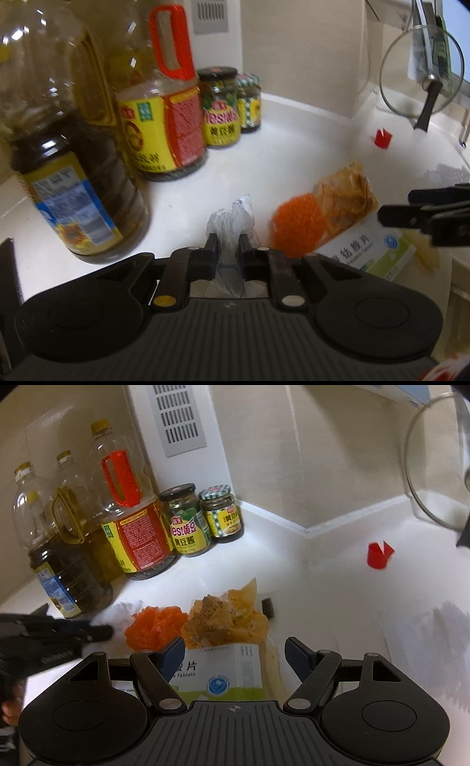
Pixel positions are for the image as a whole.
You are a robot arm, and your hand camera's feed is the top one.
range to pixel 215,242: 0.13 m.
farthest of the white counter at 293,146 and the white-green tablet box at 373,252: The white counter.
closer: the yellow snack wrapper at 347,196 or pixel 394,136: The yellow snack wrapper at 347,196.
